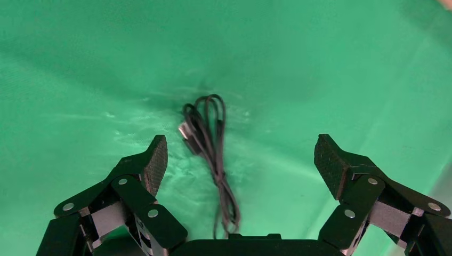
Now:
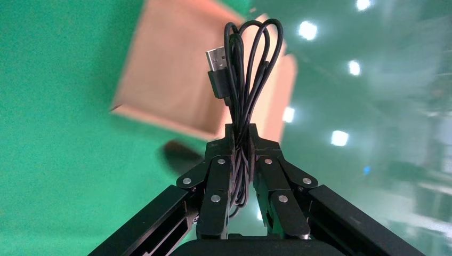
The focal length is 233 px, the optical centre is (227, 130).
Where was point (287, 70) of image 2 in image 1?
out of view
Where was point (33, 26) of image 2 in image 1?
out of view
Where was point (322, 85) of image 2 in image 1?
out of view
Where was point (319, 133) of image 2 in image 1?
out of view
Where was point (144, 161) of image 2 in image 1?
[406, 73]
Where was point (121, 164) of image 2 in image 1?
[379, 70]
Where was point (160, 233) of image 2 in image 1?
on the gripper
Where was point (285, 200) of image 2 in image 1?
on the gripper
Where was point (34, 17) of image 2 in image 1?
out of view
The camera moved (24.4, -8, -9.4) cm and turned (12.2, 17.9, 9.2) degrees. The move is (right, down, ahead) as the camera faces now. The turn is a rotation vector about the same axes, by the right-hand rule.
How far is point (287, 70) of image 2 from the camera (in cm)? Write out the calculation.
Same point in image 1: out of view, so can't triangulate
Depth: about 57.4 cm
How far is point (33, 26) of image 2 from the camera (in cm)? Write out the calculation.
Same point in image 1: out of view, so can't triangulate
Depth: about 31.3 cm
